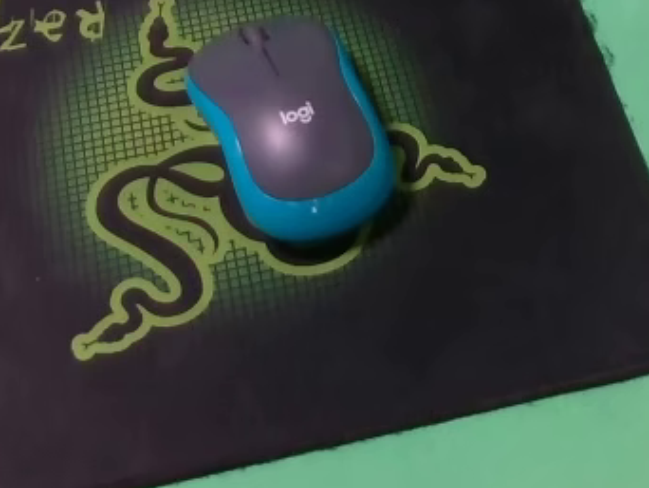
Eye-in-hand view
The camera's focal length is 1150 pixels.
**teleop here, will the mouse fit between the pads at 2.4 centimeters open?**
no

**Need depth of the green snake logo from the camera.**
39.1 centimeters

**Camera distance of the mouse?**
37.1 centimeters

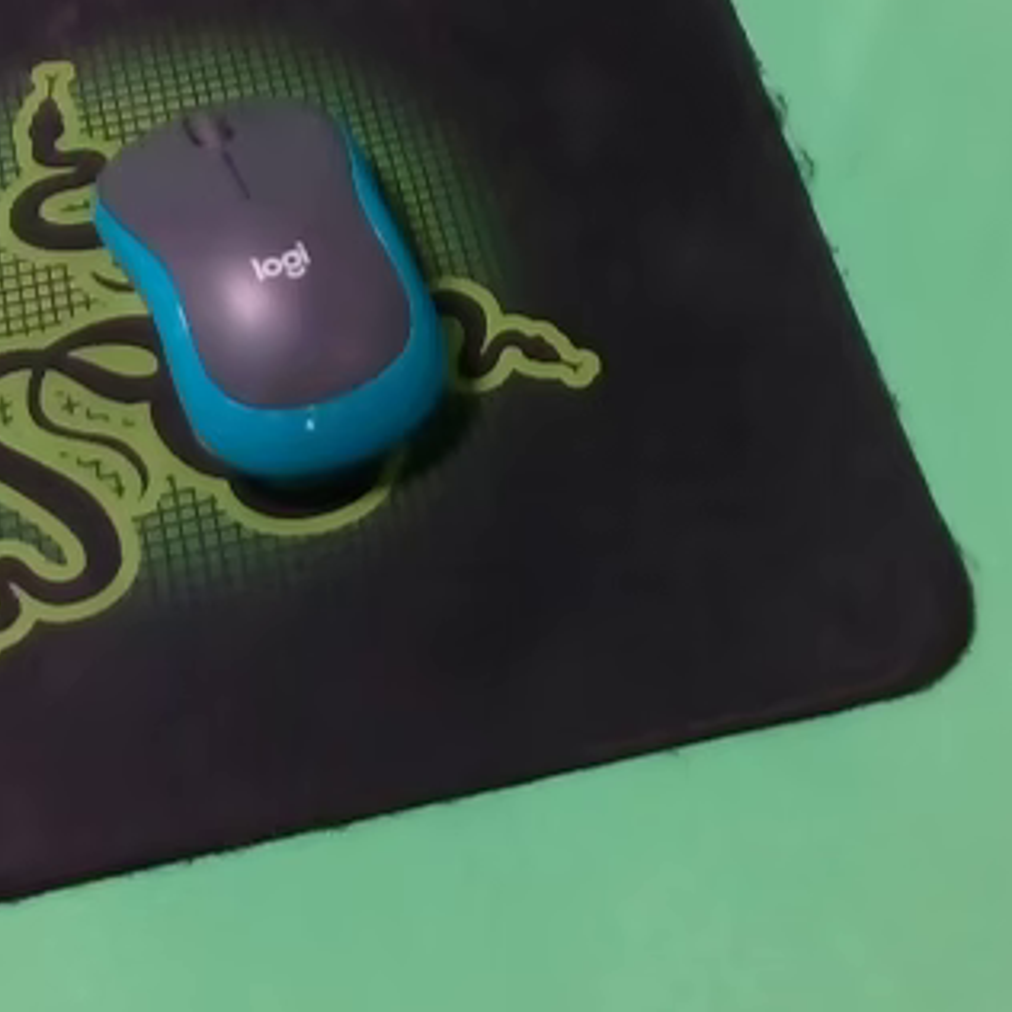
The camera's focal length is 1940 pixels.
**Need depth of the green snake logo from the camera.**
39.1 centimeters

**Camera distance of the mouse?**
37.1 centimeters

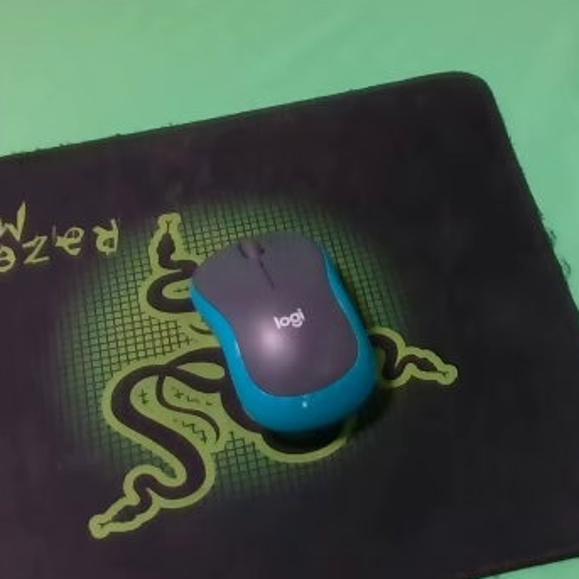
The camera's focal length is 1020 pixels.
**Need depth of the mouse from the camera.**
37.1 centimeters

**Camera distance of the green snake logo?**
39.2 centimeters

